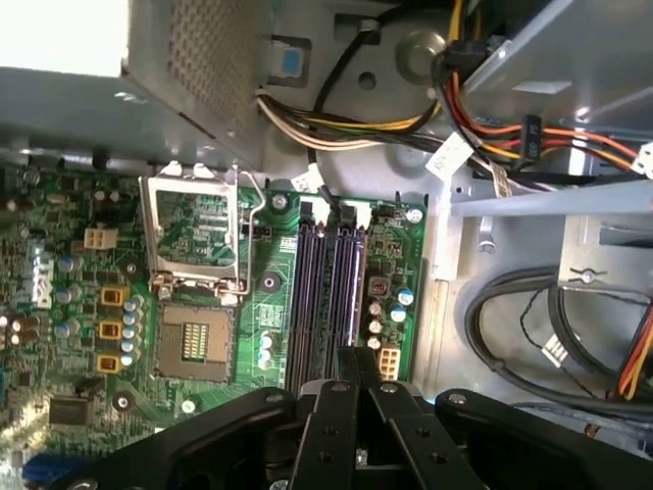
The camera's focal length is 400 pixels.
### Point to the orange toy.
not in this picture

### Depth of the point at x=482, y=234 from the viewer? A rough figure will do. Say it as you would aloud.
twenty-one centimetres

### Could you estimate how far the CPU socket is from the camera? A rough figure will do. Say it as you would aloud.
twenty-two centimetres

